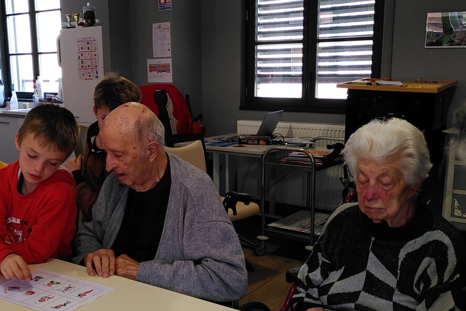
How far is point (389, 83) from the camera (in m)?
3.551
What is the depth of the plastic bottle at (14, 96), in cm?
689.5
